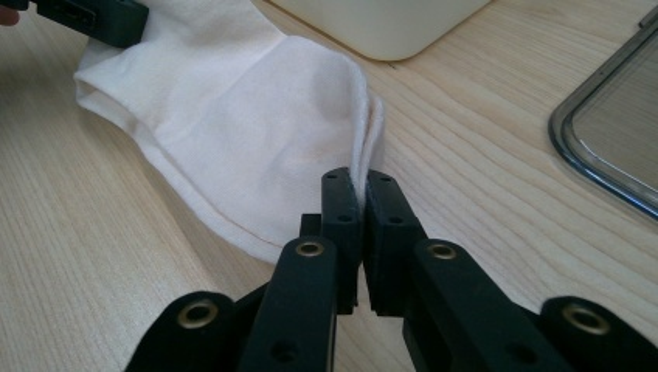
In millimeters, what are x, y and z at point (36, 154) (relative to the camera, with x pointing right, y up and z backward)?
(-150, 16, -172)

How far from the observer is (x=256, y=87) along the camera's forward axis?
6.19 inches

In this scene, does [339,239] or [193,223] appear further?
[193,223]

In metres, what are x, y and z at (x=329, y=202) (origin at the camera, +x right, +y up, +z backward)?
(0.000, -0.004, -0.086)

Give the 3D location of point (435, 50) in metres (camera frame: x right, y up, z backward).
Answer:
(0.064, 0.081, -0.201)

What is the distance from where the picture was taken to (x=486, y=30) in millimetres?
209

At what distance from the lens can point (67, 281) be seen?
135 mm

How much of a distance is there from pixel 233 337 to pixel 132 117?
0.14m

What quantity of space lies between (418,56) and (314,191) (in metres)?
0.13

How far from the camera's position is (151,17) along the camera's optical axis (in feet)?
0.54

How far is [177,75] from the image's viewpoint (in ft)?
0.54

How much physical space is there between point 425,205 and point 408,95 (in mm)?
68

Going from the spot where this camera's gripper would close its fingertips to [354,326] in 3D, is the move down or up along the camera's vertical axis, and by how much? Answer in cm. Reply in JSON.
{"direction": "down", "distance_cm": 4.4}

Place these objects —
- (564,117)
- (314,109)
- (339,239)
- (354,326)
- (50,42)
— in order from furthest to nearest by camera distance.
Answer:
(50,42)
(564,117)
(314,109)
(354,326)
(339,239)

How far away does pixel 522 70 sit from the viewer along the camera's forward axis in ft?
0.62

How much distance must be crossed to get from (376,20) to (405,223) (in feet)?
0.44

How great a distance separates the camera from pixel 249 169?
5.32 inches

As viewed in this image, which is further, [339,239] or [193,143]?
[193,143]

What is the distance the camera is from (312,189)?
0.12 meters

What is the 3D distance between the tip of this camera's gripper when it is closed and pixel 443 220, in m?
0.05

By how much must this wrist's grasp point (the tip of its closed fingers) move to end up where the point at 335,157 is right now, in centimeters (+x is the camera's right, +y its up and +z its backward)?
(-0.6, 1.7, -1.1)

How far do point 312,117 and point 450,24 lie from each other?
0.12 metres

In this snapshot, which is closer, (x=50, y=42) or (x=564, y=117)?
(x=564, y=117)

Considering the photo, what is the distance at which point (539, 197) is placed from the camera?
14.4 cm

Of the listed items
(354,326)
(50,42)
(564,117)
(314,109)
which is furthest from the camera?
(50,42)

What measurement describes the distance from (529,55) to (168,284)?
22.2cm

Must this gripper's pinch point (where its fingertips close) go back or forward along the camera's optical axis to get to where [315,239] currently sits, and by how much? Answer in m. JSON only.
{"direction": "back", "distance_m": 0.038}
